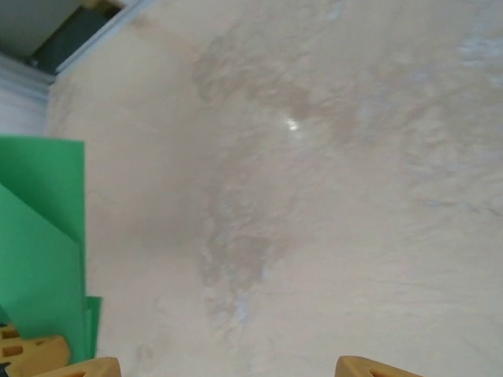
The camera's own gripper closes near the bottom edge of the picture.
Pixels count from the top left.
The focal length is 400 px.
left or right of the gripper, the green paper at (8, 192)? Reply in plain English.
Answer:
In this image, the green paper at (8, 192) sits on the gripper's left.
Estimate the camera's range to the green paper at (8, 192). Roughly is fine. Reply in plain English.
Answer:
The camera's distance to the green paper at (8, 192) comes out to 20 cm.
